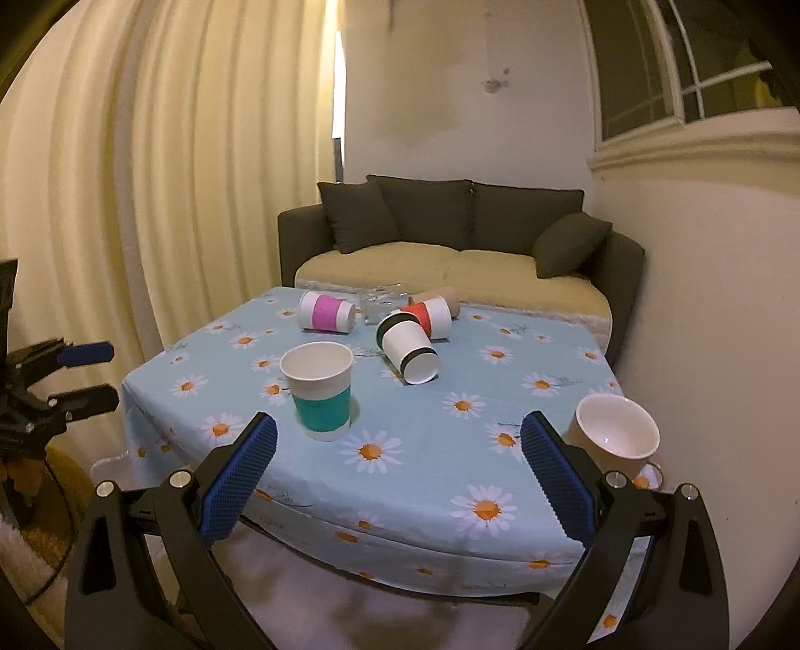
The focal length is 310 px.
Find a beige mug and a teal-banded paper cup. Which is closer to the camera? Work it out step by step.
Beige mug: at (620, 436), depth ≈ 23.3 cm
Teal-banded paper cup: at (318, 357), depth ≈ 31.9 cm
Comparison: 23.3 < 31.9
Answer: beige mug
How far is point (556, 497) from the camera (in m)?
0.076
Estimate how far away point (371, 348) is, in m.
0.504
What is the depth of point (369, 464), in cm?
28.7
